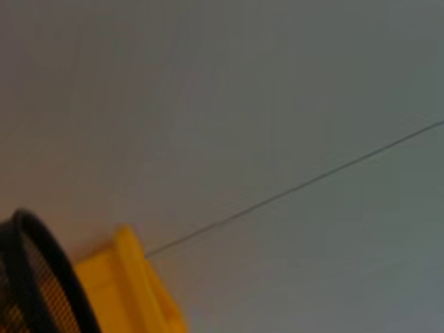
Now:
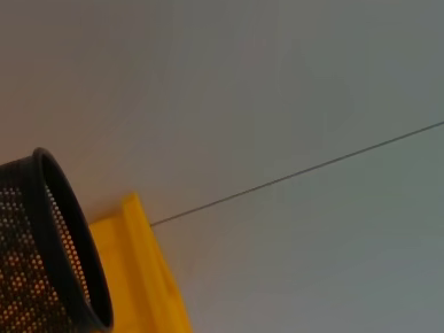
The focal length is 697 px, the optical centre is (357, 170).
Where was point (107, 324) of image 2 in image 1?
out of view
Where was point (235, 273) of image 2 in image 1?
[237, 291]
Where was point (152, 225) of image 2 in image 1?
[147, 256]
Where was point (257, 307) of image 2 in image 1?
[262, 321]
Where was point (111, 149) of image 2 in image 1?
[98, 182]
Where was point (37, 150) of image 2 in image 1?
[16, 213]
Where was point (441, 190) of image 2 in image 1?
[440, 188]
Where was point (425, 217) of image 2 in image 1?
[426, 217]
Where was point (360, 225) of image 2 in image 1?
[361, 231]
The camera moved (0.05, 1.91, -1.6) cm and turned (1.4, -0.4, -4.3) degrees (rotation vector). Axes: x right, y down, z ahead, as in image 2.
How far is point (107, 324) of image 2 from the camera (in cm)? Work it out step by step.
Same point in image 1: out of view, so can't triangulate
Depth ≈ 29.9 cm
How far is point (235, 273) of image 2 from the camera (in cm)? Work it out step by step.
Same point in image 1: (237, 291)
Lens distortion: small
With the camera's turn undone = (237, 291) rotated by (-1.4, 0.4, 4.3) degrees = (232, 299)
Parallax in y = 299 - 273 = 26 px
Pixels from centre = 299 - 170 = 129 px
Depth = (focal length * move down - pixels from centre * move ahead) / parallax = (697 * 1.91 - 129 * (-1.6)) / 26 = (1331.27 - (-206.4)) / 26 = 1537.67 / 26 = 59.1 cm
